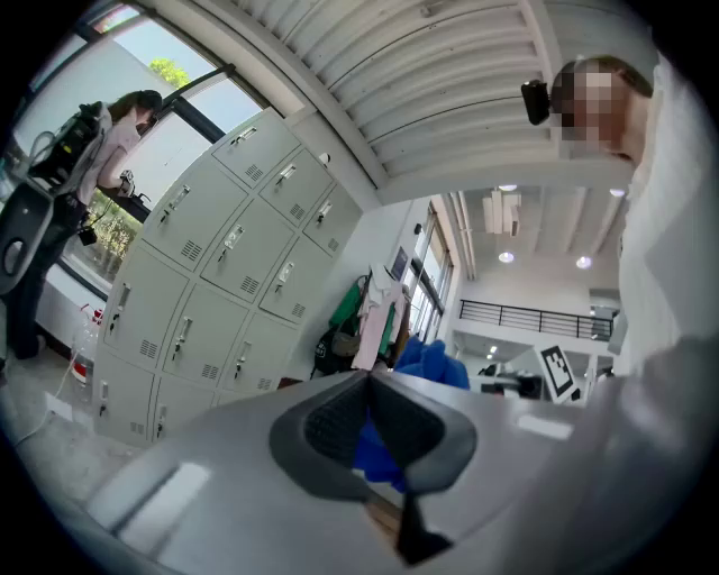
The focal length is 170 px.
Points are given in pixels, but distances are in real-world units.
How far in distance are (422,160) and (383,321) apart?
175.1 centimetres

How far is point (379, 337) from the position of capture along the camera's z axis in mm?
1448

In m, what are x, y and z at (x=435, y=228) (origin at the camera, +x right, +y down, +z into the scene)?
(2.029, -1.622, 4.257)

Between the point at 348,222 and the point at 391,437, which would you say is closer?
the point at 391,437

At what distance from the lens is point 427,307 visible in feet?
13.753

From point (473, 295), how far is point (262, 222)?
6.475 metres

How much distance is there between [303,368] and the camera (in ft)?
4.416

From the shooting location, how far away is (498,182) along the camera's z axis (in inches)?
43.86

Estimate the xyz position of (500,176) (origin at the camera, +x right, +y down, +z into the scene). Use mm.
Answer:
(1217, -971, 1066)

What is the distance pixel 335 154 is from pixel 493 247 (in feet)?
17.830

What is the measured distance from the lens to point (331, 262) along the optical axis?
1025 mm

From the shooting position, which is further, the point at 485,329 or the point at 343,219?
the point at 485,329

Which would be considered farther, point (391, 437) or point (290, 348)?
point (290, 348)

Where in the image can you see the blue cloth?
(434, 362)

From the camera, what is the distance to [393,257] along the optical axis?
228.8 cm

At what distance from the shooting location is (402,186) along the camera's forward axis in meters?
1.689

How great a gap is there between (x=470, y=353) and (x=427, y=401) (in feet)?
24.656

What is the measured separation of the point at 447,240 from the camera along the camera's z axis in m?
4.761
